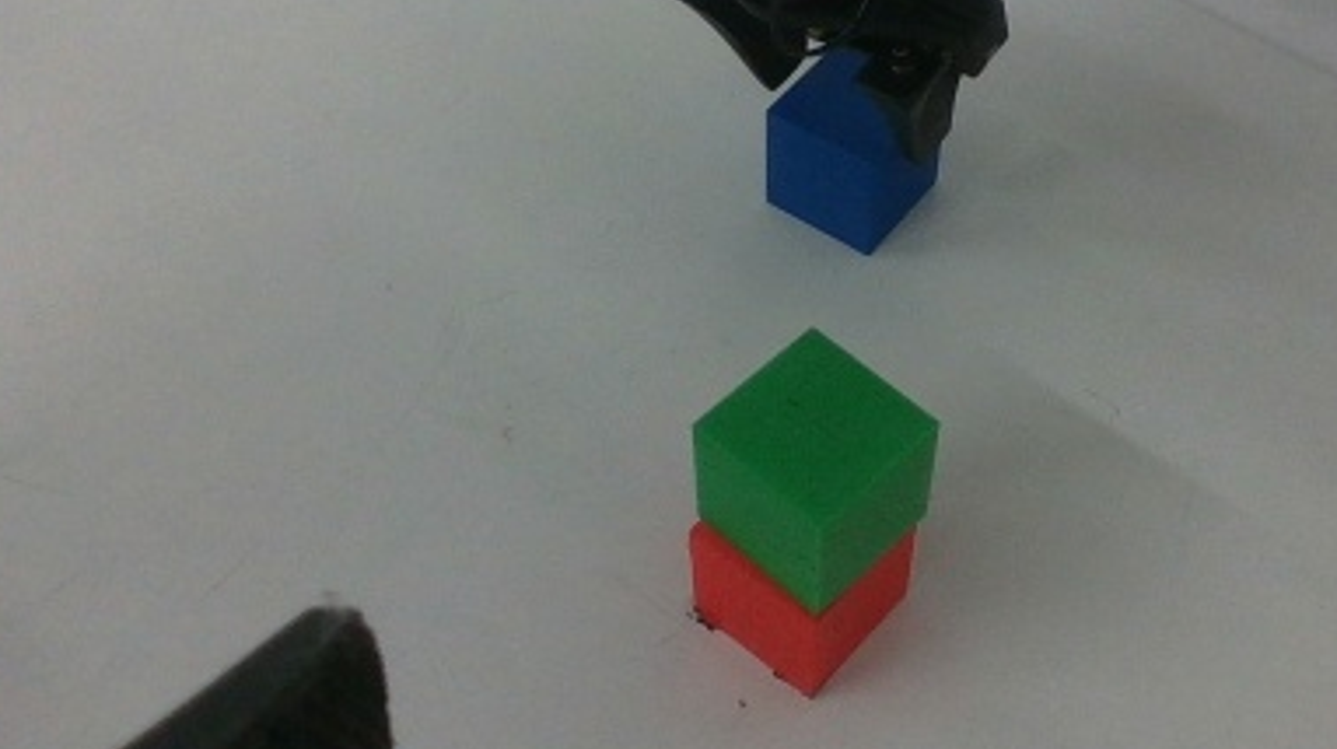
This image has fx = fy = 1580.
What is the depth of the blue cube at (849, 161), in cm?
60.1
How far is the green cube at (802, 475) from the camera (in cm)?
46.8
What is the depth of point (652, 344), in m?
0.576
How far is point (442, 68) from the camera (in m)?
0.657
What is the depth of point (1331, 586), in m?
0.527
